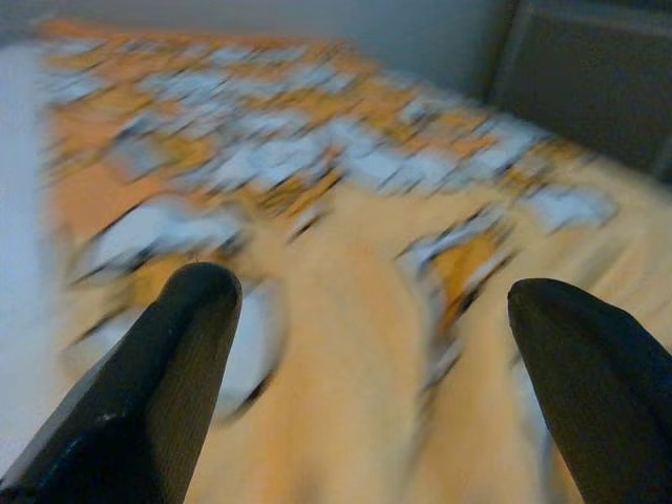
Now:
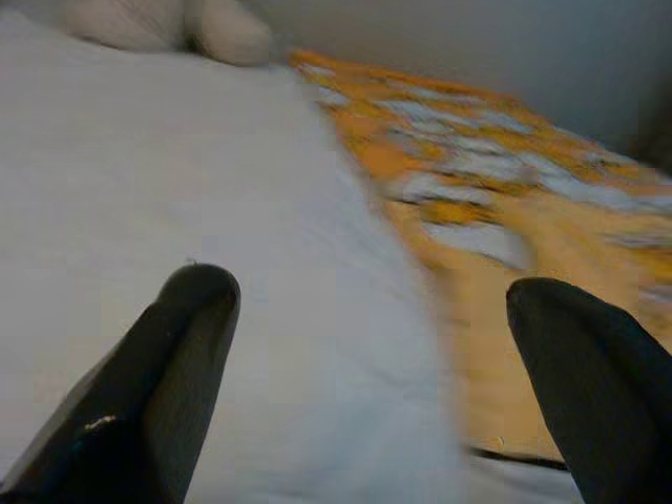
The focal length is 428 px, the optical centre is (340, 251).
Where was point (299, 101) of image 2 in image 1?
[12, 100]
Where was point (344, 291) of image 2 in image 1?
out of view
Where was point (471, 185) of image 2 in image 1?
[229, 200]
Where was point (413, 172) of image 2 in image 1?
[140, 199]
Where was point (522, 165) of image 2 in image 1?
[325, 142]
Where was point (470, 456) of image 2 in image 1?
out of view
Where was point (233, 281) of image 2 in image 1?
on the gripper
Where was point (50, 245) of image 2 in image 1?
out of view
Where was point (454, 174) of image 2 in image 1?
[209, 186]
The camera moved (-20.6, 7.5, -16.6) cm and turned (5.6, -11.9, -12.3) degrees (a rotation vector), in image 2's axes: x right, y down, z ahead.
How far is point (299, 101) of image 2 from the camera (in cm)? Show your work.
In image 1: (12, 100)
Lens distortion: small
Without the rotation = (12, 100) rotated by (-5.6, 11.9, 12.3) degrees = (171, 112)
Parallax in x = 171 − 299 = -128 px
Pixels from centre = 171 − 340 = -169 px
Depth = (focal length × move right − pixels from centre × move ahead) / parallax = (428 × (-20.6) − (-169) × (-16.6)) / (-128) = (-8816.8 − 2805.4) / (-128) = -11622.2 / (-128) = 90.8 cm
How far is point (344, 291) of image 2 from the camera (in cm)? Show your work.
In image 1: out of view, so can't triangulate
Depth by eye ≈ 38.2 cm
